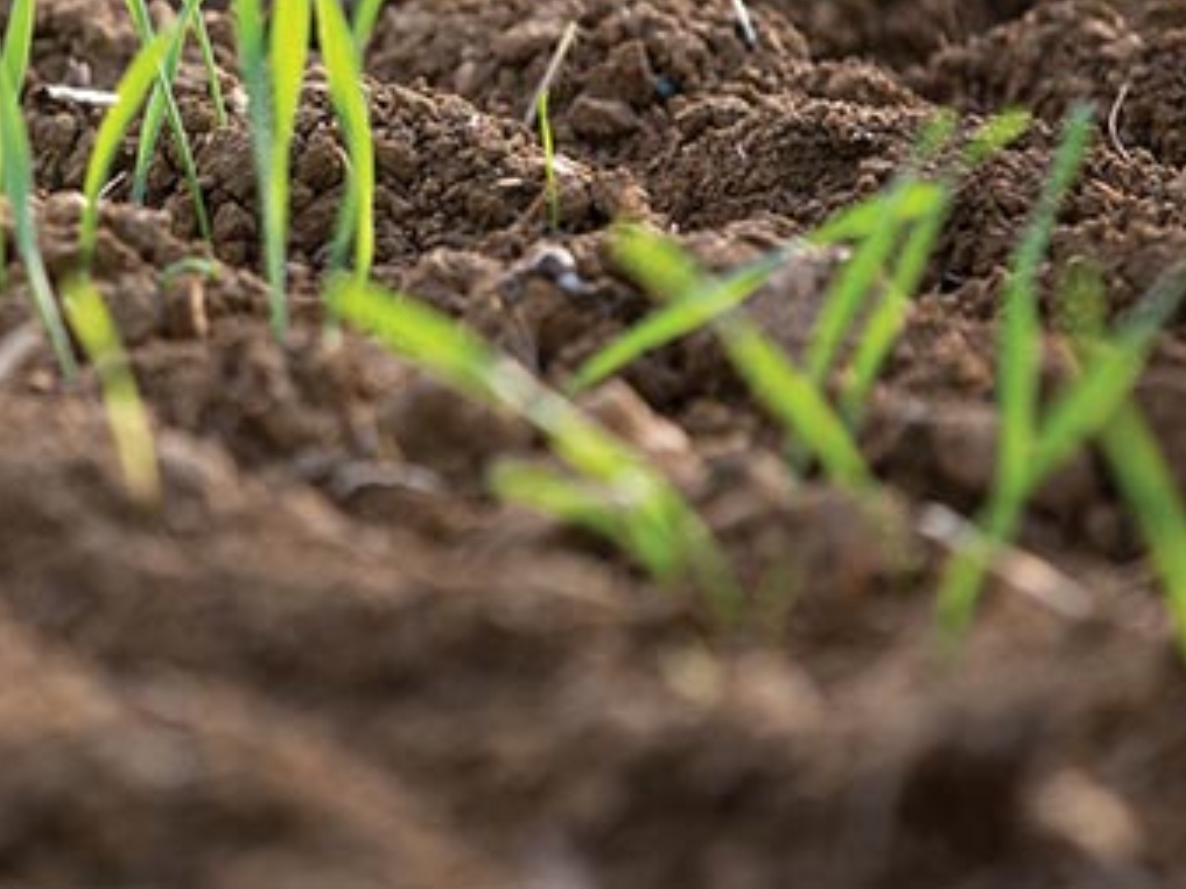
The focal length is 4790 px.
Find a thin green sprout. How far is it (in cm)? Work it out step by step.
Pixel: (1019, 379)
Endpoints: (956, 631), (1082, 106)
Size in pixels = √((1082 - 956)² + (631 - 106)²) = 540 px
Actual size ≈ 8.0 cm
Depth = focal length × actual size / size in pixels = 4790 × 8.0 / 540 = 71.0 cm
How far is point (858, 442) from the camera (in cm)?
76.3
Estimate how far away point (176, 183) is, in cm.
85.4
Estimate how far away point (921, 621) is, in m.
0.714
